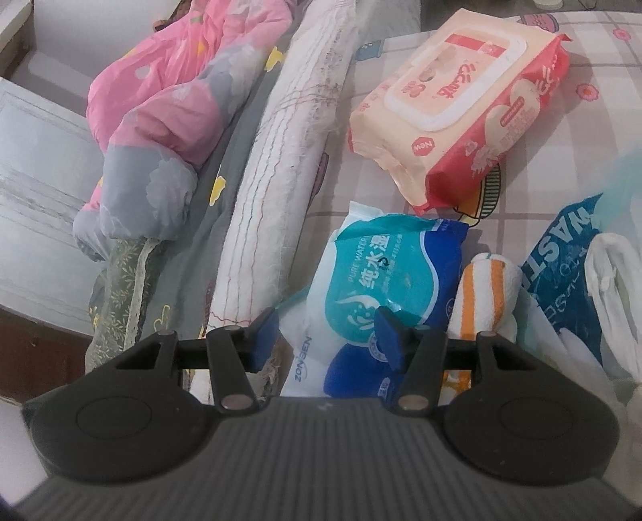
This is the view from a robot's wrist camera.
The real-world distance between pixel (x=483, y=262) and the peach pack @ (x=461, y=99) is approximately 10.9 centimetres.
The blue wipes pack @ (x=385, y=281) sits 15.0 centimetres from the camera.
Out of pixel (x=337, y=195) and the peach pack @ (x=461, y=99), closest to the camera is the peach pack @ (x=461, y=99).
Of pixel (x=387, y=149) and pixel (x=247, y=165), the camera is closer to pixel (x=387, y=149).
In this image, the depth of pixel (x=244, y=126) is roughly 41.6 centimetres.
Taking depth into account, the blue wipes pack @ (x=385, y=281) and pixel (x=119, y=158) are 44.6 centimetres apart.
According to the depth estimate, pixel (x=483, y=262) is 13.4 centimetres from the camera.
